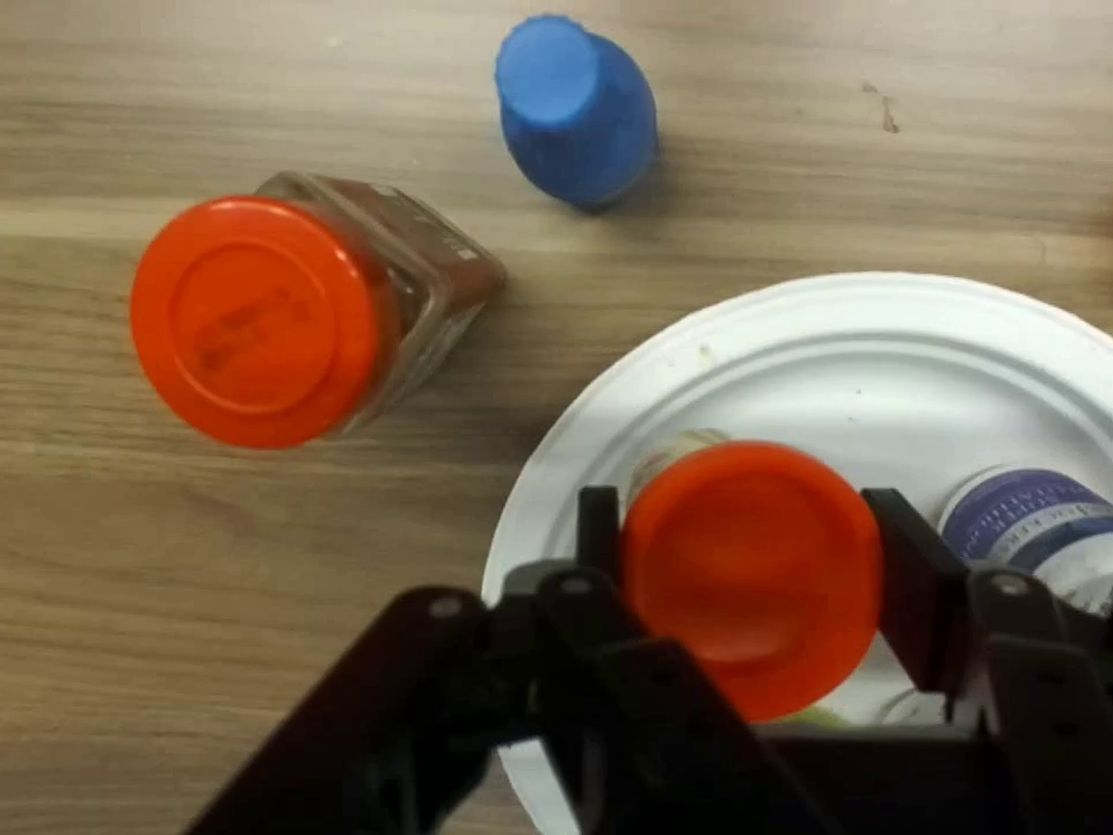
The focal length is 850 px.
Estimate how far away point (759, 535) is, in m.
0.16
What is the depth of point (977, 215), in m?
0.23
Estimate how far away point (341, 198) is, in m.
0.17
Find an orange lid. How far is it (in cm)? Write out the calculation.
Pixel: (750, 525)
Endpoints: (660, 473), (860, 660)
Span in the image = sqrt((860 - 660)**2 + (660 - 473)**2) = 274 px
Actual span ~ 5.1 cm
Distance from the camera = focal length * actual span / span in the image = 850 * 5.1 / 274 = 15.8 cm
